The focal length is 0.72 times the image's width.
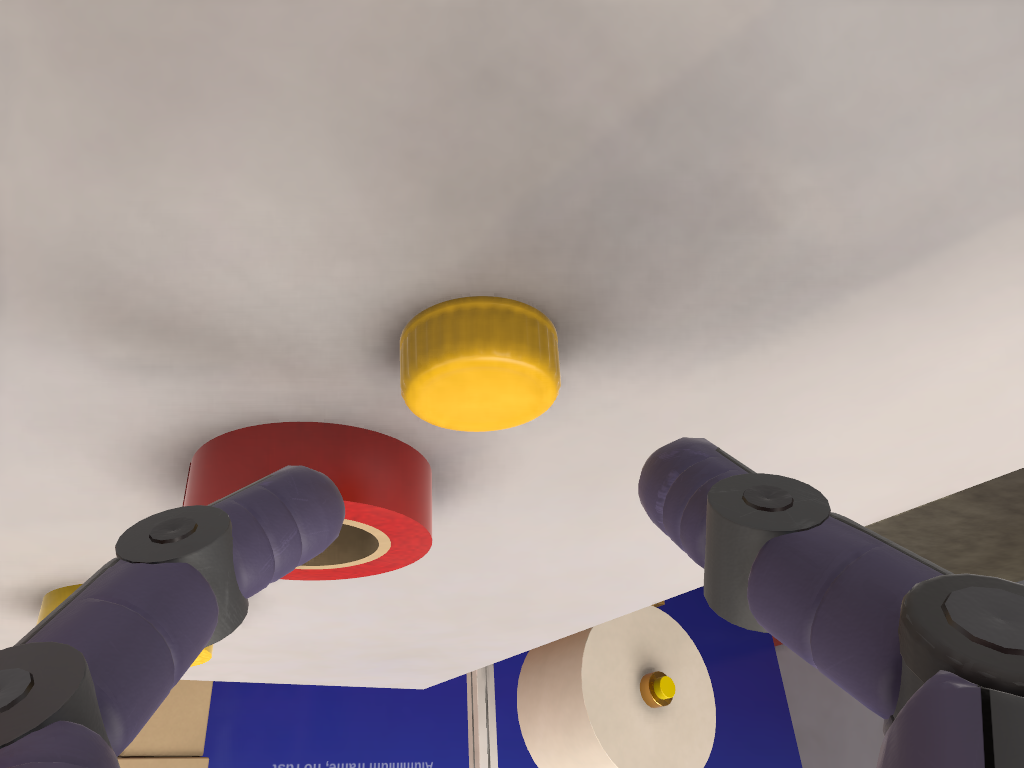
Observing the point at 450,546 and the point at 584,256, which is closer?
the point at 584,256

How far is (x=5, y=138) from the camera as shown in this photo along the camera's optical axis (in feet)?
0.334

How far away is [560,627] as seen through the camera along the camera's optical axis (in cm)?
36.9

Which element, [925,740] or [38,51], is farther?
[38,51]

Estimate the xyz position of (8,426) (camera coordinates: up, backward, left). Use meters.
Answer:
(-0.010, -0.168, 0.113)

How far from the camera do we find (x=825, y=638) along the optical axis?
9.3 centimetres

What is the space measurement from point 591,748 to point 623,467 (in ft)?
4.849

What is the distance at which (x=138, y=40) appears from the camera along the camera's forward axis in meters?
0.091

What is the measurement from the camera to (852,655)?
8.9 cm

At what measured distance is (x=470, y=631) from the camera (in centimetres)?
36.5

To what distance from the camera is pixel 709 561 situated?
0.113 m

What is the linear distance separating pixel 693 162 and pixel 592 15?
0.030 m

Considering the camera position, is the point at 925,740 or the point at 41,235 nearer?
the point at 925,740

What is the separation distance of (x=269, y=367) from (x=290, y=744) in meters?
2.895

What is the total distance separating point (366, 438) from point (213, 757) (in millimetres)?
2798

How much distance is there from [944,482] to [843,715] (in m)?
5.975

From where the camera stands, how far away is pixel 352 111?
10.1 cm

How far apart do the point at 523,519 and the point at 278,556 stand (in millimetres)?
126

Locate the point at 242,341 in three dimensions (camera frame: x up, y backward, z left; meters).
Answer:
(0.008, -0.146, 0.052)

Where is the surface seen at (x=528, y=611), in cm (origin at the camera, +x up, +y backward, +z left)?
(-10.3, -33.9, -0.7)

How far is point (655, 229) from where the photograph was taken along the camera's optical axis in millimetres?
125

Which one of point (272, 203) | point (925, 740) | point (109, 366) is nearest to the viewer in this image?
point (925, 740)

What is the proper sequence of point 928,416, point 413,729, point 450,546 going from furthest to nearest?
1. point 413,729
2. point 450,546
3. point 928,416
